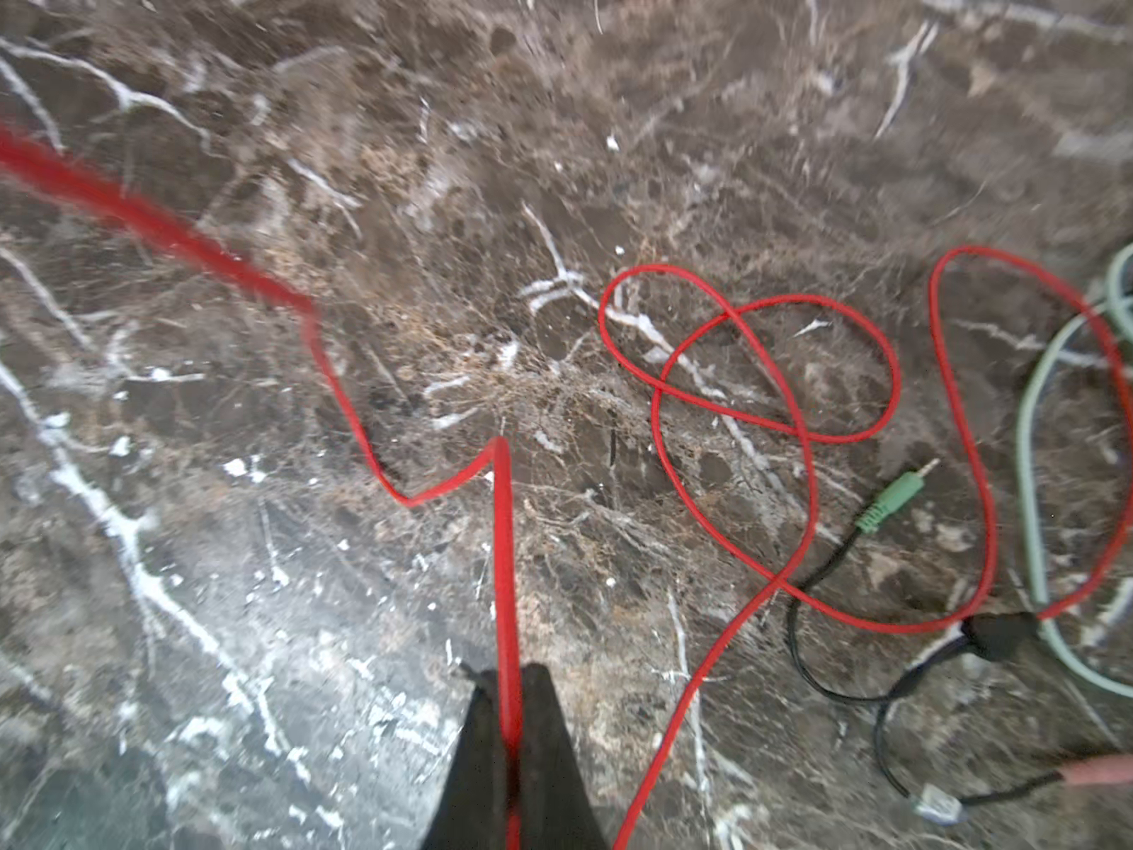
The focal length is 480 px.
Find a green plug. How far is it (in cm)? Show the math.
Position in the image: (904, 488)
Edge pixels: (859, 528), (937, 458)
Size in the image = sqrt((937 - 859)^2 + (528 - 458)^2) = 105 px
True size ≈ 4.8 cm
Depth = focal length * true size / size in the image = 480 * 4.8 / 105 = 21.9 cm
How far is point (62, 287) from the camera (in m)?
0.260
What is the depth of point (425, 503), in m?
0.235
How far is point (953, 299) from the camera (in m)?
0.235
